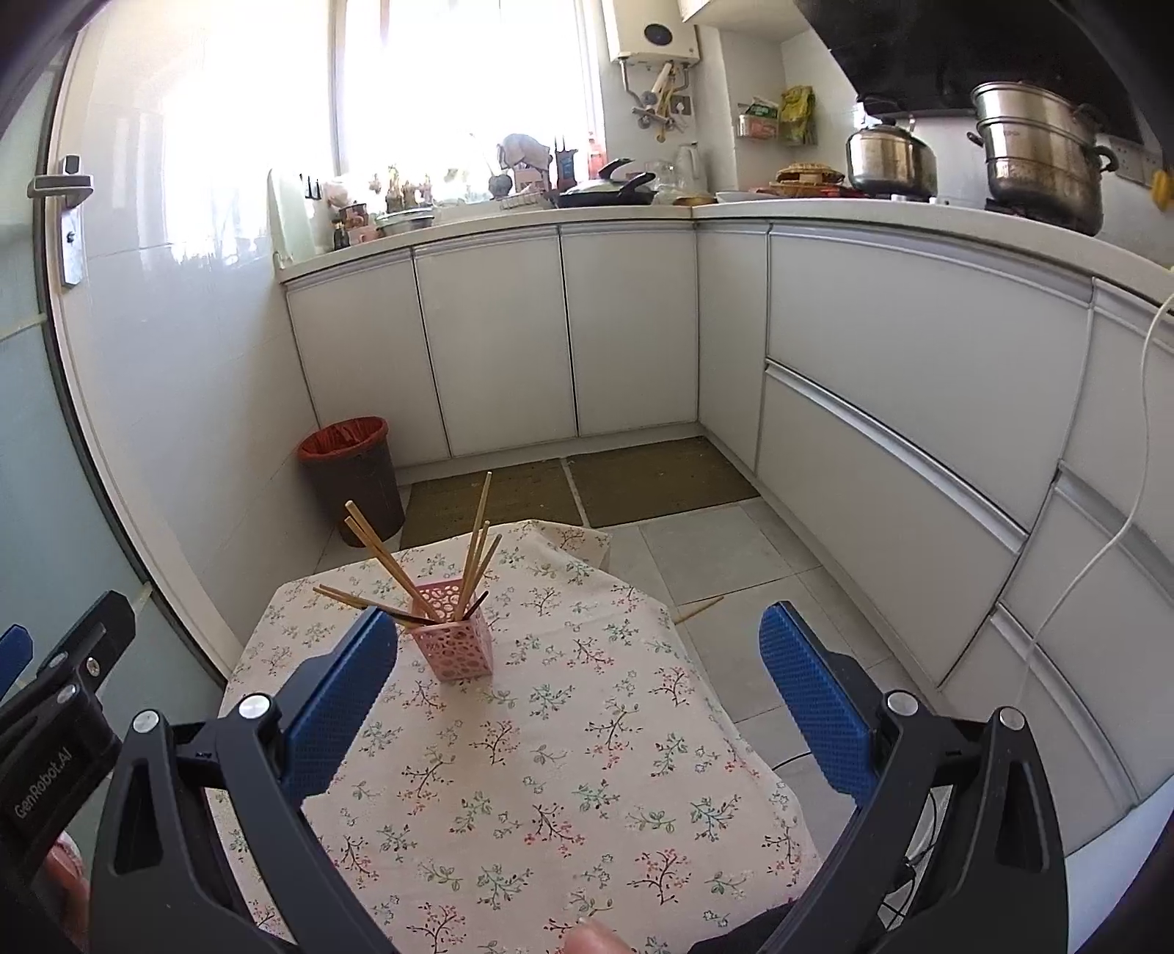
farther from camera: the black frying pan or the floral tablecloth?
The black frying pan.
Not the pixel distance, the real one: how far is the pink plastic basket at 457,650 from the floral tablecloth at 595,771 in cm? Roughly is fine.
20 cm.
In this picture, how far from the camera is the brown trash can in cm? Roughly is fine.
101 cm.
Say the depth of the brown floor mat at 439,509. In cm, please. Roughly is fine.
130 cm.
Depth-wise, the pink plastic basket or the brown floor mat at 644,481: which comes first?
The pink plastic basket.
